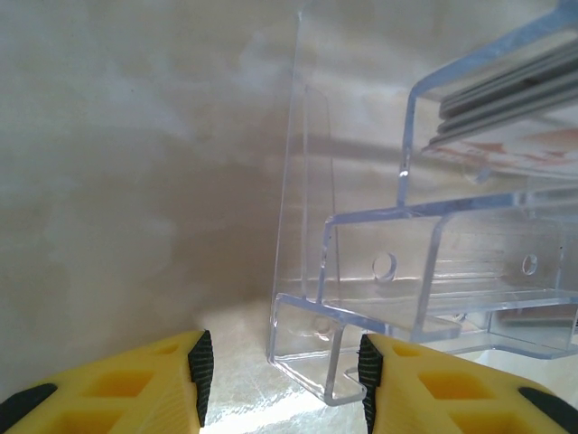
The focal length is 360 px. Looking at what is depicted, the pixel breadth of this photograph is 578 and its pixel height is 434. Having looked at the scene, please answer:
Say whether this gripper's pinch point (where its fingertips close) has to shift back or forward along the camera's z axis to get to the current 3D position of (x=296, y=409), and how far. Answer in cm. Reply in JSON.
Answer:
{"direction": "forward", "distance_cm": 1.9}

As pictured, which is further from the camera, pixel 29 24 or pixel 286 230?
pixel 286 230

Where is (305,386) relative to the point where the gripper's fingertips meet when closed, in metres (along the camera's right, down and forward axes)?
(0.006, 0.019, 0.019)

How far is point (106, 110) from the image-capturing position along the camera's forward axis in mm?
81

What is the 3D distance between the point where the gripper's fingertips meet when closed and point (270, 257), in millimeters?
26

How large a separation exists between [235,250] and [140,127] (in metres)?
0.039

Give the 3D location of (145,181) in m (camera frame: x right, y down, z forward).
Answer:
(-0.033, -0.009, 0.086)

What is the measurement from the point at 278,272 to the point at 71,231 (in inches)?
2.14

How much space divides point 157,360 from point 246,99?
67 mm

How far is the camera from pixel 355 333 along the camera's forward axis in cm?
11.9

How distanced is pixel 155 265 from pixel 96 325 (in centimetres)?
2.0

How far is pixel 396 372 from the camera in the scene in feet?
0.224

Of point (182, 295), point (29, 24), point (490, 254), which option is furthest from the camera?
point (490, 254)

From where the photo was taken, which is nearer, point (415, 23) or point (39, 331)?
point (39, 331)

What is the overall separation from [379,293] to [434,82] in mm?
75

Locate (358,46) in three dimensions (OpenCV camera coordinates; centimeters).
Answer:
(2.3, -5.3, 10.7)

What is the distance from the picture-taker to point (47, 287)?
8.0 centimetres

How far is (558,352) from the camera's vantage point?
0.516 ft

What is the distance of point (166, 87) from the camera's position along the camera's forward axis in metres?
0.086

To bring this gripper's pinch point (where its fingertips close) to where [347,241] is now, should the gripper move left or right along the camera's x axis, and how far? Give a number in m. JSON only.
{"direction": "right", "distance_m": 0.020}

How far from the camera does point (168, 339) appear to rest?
8.3cm

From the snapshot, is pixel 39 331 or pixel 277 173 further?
pixel 277 173

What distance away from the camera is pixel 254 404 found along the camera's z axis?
10.6 cm

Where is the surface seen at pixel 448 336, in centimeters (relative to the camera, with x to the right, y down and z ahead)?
(6.6, 4.7, 14.1)

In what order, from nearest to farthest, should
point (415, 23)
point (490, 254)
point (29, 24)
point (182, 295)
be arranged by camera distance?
point (29, 24)
point (182, 295)
point (415, 23)
point (490, 254)

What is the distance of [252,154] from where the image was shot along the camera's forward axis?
3.82 inches
